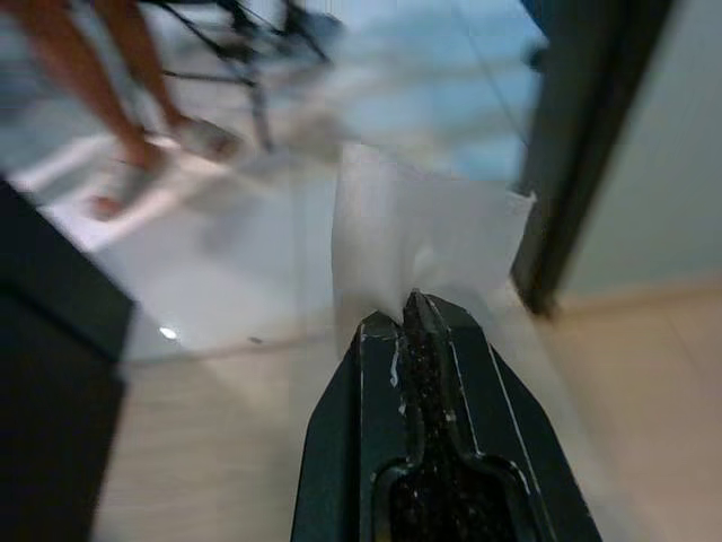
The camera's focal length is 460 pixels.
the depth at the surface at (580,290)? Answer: 79.0 cm
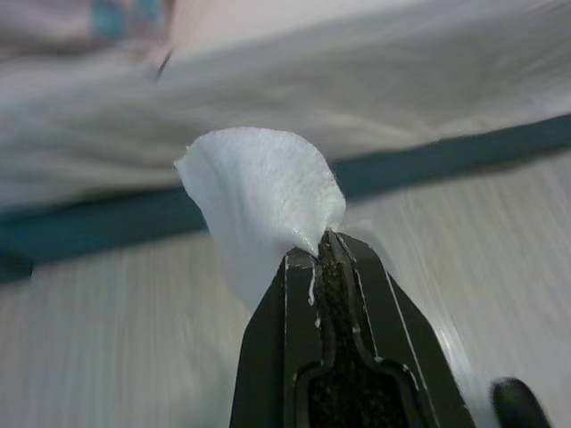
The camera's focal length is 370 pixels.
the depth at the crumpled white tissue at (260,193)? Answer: 11.1 cm
